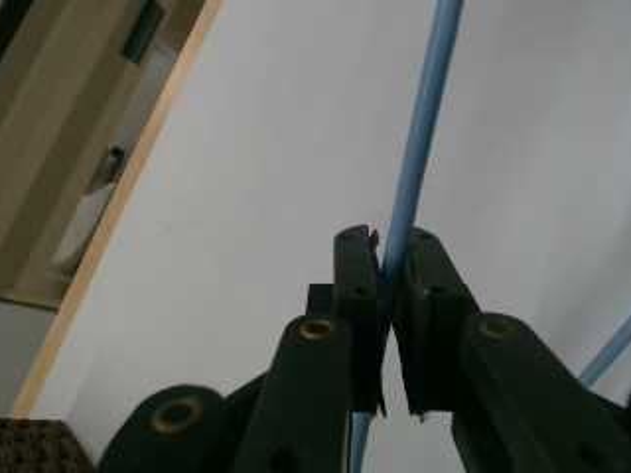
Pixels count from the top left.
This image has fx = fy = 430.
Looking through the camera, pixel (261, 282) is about 258 mm away.
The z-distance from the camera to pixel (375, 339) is 78 mm.
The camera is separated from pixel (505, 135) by 189 mm.
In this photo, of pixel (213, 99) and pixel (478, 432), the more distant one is pixel (213, 99).
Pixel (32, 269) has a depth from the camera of 1297 mm.
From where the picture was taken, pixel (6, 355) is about 1242 mm away.
